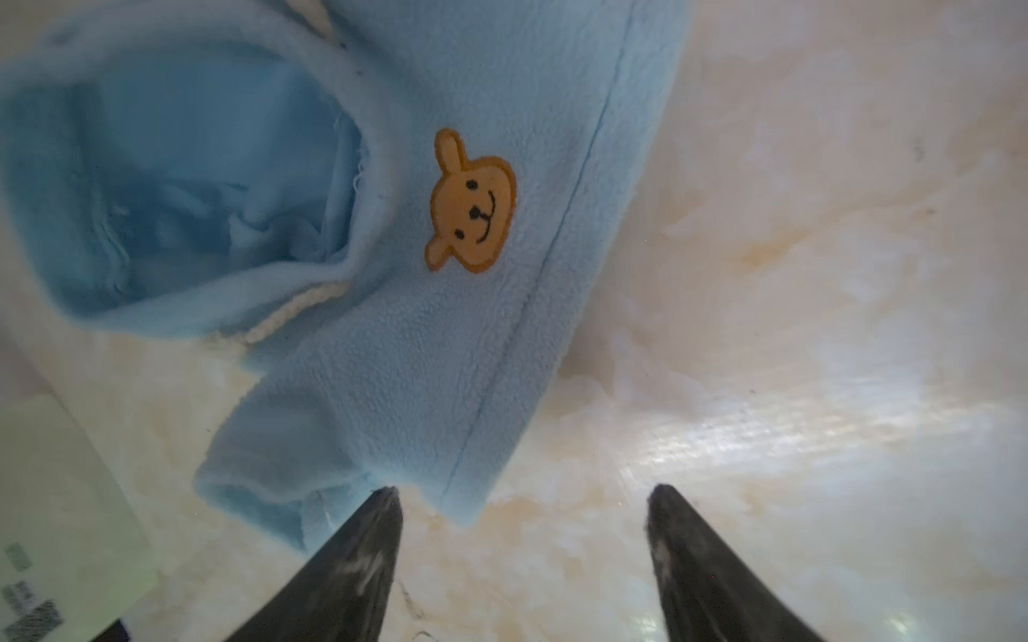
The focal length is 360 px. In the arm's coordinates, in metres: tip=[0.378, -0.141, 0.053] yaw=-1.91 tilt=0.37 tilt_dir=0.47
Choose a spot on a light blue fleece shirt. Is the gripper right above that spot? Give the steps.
Light blue fleece shirt: at (233, 161)
Spot straight below the gripper: (545, 430)
Gap right in the image ≈ -0.106 m
Gap up in the image ≈ 0.088 m
Image right, in the arm's axes = (cos(yaw), sin(yaw)) = (cos(-1.91), sin(-1.91)) = (-0.333, -0.943)
Image up, in the arm's axes = (-sin(yaw), cos(yaw)) = (0.943, -0.333)
Move = gap right × image right + gap up × image up = -0.106 × (-0.333, -0.943) + 0.088 × (0.943, -0.333) = (0.118, 0.071) m
New position = tip + move = (0.378, -0.141) + (0.118, 0.071) = (0.496, -0.070) m
Length of the move = √(0.118² + 0.071²) = 0.138 m
Lined up (within 0.02 m)? 0.138 ≥ 0.02, so no
